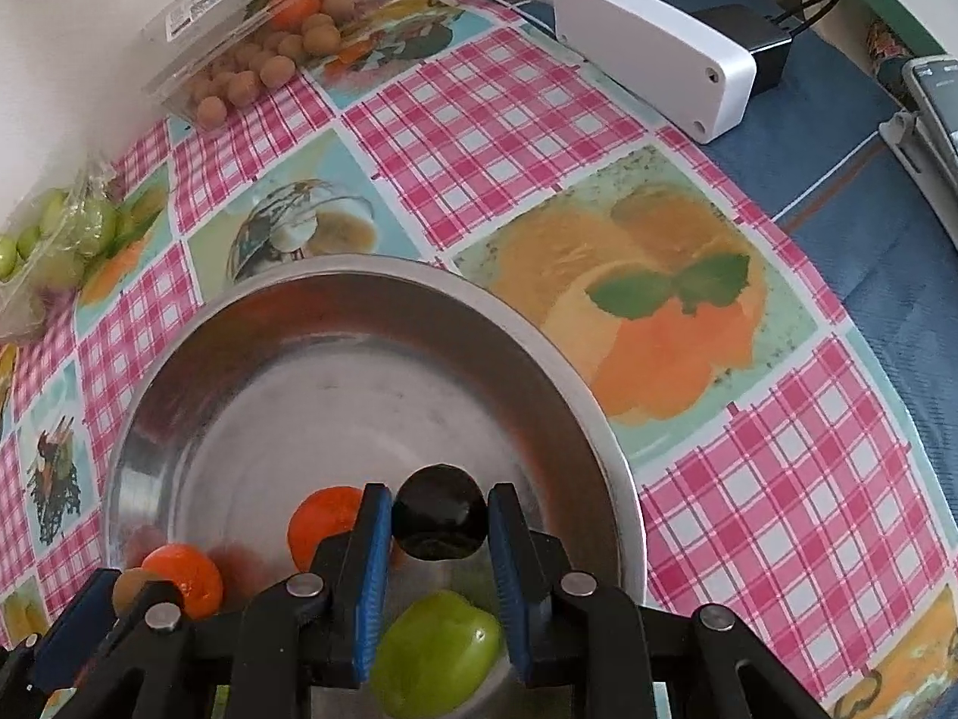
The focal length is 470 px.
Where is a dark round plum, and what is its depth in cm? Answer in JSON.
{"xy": [438, 514], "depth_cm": 11.9}
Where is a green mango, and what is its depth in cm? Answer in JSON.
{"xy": [437, 663], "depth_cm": 12.6}
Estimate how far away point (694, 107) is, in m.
0.166
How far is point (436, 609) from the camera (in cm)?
13.6
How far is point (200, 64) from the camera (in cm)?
21.8
